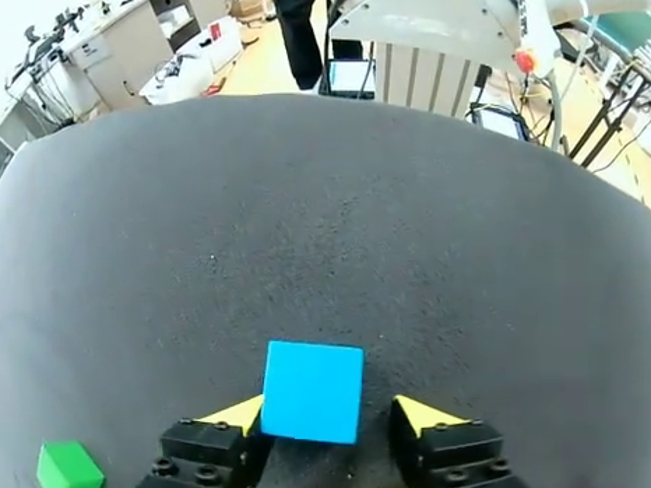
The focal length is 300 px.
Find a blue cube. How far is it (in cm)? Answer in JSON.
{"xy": [313, 388], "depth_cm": 8.8}
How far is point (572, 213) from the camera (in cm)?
13.2
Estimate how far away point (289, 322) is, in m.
0.13
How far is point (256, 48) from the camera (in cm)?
153.0
